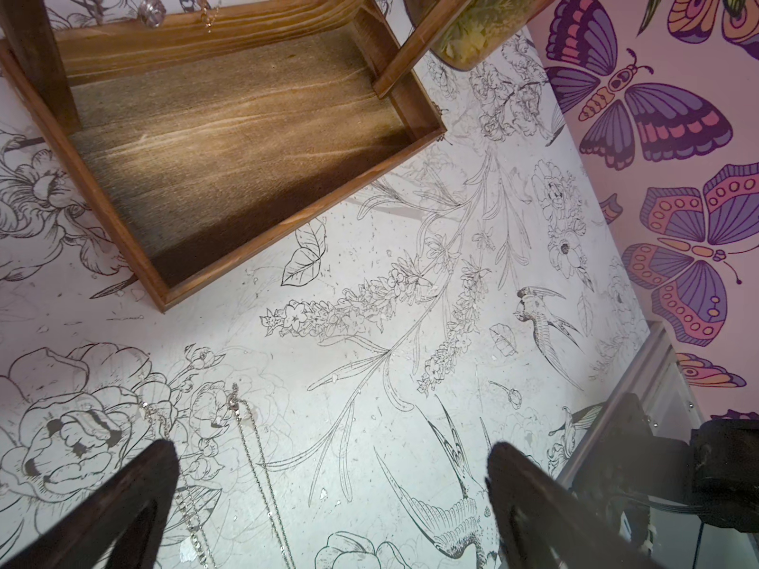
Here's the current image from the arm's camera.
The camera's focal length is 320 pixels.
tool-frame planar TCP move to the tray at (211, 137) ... Left 9.2 cm; up 6.8 cm.
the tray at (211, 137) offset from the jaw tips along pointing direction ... 19.8 cm.
